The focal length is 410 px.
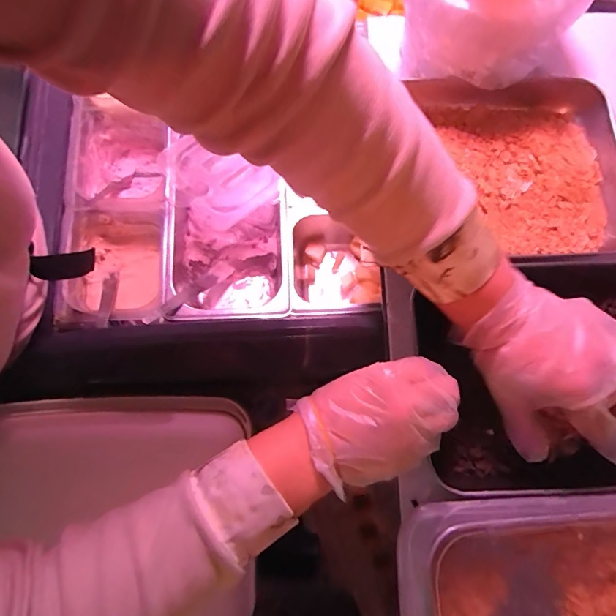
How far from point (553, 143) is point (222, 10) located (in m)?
0.391

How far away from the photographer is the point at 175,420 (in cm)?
40.9

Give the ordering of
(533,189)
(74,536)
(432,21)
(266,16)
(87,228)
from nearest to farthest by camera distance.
(266,16), (74,536), (432,21), (533,189), (87,228)

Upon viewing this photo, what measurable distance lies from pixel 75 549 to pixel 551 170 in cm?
52.9

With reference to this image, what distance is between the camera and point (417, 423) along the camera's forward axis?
281 millimetres

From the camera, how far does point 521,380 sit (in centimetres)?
30.9

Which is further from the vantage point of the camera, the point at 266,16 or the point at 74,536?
the point at 74,536

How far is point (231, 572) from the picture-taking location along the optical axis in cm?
26.9

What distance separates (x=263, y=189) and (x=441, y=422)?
43.6 centimetres

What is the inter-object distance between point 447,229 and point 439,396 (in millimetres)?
117

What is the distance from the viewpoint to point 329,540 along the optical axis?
49.9 cm

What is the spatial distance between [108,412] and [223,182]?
1.205ft

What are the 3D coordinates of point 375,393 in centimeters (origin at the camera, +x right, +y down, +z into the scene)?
(4.7, 5.9, 28.5)

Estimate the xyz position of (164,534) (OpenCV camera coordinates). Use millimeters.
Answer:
(-90, 143, 259)

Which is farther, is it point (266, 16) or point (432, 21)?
point (432, 21)

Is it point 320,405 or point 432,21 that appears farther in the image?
point 432,21

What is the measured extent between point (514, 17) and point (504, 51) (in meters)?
0.028

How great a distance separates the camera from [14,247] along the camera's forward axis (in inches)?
12.23

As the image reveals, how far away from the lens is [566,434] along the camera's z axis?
1.121 feet

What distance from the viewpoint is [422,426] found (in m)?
0.284

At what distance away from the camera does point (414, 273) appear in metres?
0.301

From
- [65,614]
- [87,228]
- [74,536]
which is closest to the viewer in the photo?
[65,614]

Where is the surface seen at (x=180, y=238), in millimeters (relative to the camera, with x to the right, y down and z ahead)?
(-204, -110, 656)
